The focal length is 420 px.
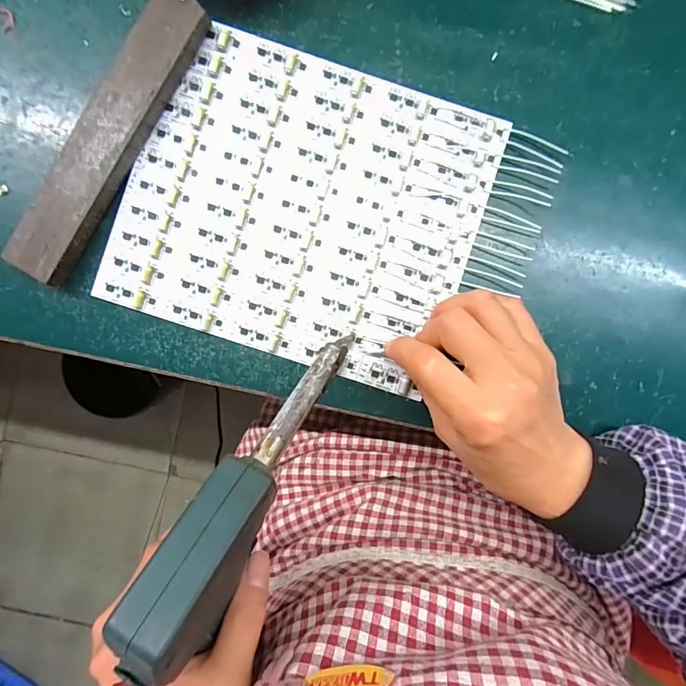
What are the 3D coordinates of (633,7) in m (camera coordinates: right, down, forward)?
(0.194, -0.224, 0.280)

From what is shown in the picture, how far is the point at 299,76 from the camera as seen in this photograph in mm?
280

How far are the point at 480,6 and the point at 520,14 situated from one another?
2.8cm

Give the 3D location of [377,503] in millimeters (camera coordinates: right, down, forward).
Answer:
(27, 124, 324)

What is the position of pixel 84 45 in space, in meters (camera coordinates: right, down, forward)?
(-0.171, -0.196, 0.277)

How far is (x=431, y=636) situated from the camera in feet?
0.73

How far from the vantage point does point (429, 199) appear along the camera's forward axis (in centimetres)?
28.3

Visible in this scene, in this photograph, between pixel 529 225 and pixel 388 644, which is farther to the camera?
pixel 529 225

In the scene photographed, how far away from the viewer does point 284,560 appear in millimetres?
333

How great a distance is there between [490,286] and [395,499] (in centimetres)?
17.7

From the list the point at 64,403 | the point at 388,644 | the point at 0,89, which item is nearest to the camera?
the point at 388,644

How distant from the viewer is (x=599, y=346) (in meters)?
0.29

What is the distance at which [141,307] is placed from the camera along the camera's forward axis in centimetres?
28.1

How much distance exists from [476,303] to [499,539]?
0.19m

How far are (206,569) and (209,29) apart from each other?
31.5 centimetres

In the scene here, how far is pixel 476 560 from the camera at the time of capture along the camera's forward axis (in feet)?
1.01

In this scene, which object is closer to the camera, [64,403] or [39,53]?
[39,53]

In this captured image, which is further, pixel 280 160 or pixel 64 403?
pixel 64 403

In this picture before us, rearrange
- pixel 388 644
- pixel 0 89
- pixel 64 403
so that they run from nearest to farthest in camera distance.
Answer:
1. pixel 388 644
2. pixel 0 89
3. pixel 64 403

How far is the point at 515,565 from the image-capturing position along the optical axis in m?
0.31

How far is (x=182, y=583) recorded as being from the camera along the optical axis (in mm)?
162

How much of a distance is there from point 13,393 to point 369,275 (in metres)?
1.08

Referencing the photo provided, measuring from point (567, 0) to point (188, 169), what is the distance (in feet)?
0.91
